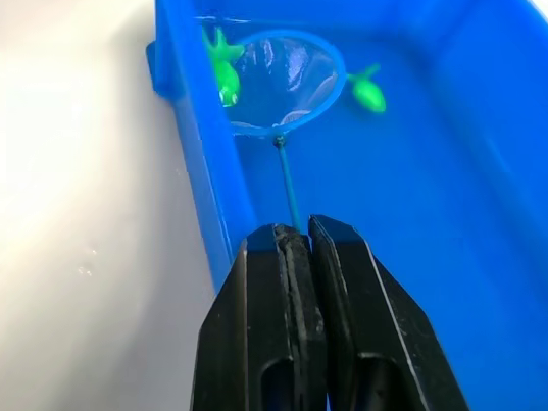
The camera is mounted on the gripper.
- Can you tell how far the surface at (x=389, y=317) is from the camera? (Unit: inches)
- 2.4 in
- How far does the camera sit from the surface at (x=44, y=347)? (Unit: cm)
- 14.8 cm
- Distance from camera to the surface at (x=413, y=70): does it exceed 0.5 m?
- Nope
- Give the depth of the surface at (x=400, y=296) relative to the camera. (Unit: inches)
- 2.5 in
